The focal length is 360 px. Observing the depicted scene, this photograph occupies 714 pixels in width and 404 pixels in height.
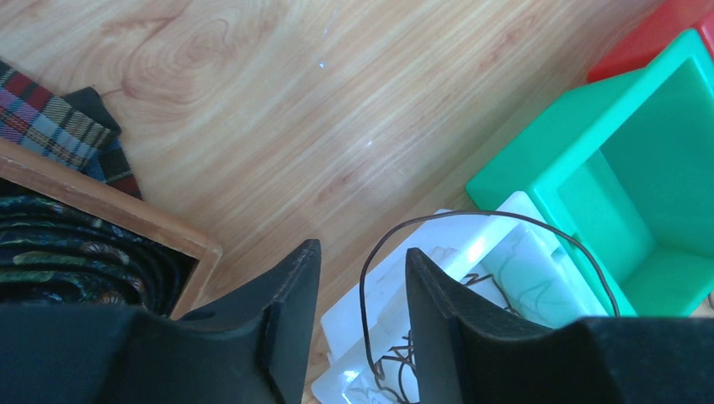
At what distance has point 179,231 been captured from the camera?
0.154 meters

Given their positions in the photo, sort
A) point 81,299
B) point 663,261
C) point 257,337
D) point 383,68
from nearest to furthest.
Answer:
1. point 257,337
2. point 81,299
3. point 383,68
4. point 663,261

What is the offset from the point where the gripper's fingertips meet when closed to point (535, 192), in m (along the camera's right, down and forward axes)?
(0.075, -0.024, 0.006)

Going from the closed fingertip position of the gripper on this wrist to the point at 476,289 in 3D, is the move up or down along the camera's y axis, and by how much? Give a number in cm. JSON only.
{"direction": "down", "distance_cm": 3.6}

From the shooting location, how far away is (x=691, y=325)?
0.112ft

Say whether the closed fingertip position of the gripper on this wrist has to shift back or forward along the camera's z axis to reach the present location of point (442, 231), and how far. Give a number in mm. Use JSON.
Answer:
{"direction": "forward", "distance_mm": 31}

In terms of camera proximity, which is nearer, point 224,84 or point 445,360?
point 445,360

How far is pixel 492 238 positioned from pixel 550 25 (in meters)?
0.178

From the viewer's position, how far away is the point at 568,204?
0.254 m

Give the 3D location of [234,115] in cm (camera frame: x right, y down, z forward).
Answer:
(-7.0, -4.9, 19.7)

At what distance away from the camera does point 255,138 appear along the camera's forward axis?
201 millimetres

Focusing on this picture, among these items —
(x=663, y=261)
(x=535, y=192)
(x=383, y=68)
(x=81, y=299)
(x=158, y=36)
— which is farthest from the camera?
(x=663, y=261)

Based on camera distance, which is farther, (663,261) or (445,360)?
(663,261)

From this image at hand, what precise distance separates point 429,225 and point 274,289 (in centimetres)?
13.2

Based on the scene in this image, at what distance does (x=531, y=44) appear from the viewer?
0.240 m

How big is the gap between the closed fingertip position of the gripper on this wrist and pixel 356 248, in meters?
0.071

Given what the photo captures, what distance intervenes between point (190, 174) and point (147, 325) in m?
0.176

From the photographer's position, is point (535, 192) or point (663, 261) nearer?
point (535, 192)

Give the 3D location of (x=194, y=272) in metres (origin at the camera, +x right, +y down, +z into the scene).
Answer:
(-0.071, 0.028, 0.152)

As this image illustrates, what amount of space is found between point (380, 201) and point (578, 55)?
0.175 metres

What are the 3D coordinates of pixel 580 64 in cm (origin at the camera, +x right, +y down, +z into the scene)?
(15.2, -9.9, 25.1)

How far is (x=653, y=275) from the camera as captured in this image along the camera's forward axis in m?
0.259

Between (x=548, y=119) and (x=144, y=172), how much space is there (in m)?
0.230

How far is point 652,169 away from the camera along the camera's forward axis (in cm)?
23.4

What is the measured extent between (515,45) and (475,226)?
151 mm

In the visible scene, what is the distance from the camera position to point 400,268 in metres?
0.197

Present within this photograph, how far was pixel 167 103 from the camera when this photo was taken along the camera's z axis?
0.188 metres
